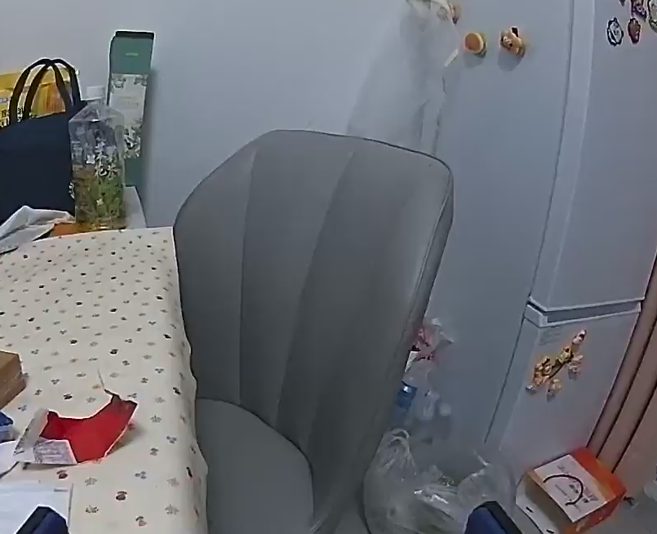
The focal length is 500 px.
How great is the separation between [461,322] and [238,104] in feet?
2.506

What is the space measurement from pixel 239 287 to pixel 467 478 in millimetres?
642

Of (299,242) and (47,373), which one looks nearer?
(47,373)

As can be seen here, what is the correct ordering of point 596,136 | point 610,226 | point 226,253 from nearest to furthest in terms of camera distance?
1. point 226,253
2. point 596,136
3. point 610,226

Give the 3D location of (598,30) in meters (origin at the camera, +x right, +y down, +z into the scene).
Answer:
(0.520, -0.472, 0.784)

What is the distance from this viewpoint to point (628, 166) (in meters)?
0.949

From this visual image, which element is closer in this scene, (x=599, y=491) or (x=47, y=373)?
(x=47, y=373)

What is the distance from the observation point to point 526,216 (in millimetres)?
1018

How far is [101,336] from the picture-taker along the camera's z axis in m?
0.436

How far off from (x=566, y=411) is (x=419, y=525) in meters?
0.498

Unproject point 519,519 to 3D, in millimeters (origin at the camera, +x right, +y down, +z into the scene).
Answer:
(535, 643, 1153)

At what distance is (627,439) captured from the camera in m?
1.197

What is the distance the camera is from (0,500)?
0.760 feet

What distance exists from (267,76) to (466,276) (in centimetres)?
68.2

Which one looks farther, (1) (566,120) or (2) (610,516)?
(2) (610,516)

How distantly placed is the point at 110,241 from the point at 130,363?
1.092ft

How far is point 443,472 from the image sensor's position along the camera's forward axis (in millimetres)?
1052

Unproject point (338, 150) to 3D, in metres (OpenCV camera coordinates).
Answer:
(0.018, -0.182, 0.770)

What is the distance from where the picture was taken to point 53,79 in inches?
32.62

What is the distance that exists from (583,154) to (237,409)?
2.647ft

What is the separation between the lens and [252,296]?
2.618 feet

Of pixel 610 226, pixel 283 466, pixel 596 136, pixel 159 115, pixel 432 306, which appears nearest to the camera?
pixel 283 466

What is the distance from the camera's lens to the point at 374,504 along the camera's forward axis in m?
1.057
